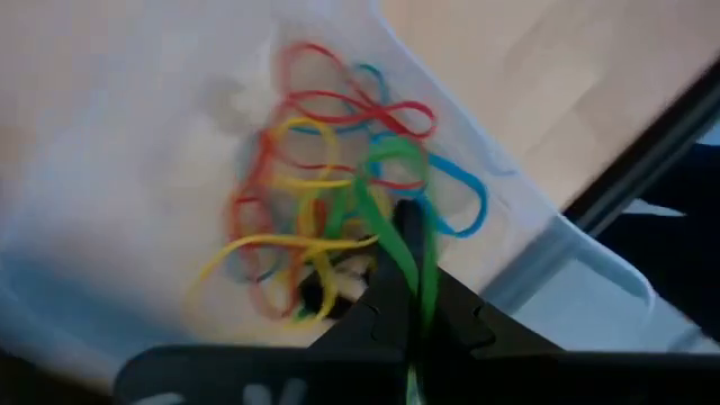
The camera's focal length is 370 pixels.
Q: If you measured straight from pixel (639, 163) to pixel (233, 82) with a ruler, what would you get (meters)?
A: About 0.227 meters, straight-line.
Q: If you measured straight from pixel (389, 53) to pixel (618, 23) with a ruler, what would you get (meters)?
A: About 0.118 meters, straight-line.
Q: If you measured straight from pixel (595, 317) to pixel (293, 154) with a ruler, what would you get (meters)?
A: About 0.233 meters, straight-line.
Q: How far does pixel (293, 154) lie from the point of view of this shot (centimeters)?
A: About 17.7 centimeters.
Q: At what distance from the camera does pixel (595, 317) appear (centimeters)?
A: It's roughly 25.1 centimeters from the lens.
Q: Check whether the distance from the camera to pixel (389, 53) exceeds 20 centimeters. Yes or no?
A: no
